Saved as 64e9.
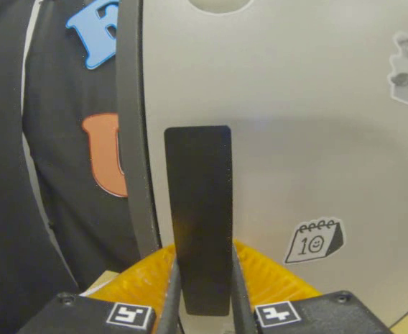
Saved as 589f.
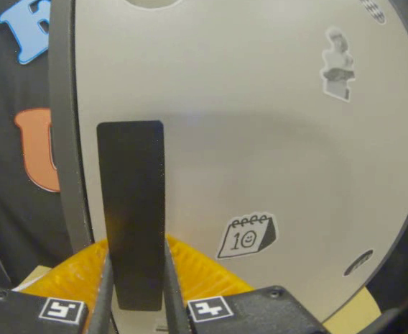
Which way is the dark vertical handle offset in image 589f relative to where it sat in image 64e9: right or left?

Left.

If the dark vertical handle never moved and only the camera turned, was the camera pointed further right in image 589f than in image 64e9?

Yes.

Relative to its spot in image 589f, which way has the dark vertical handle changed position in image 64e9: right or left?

Right.

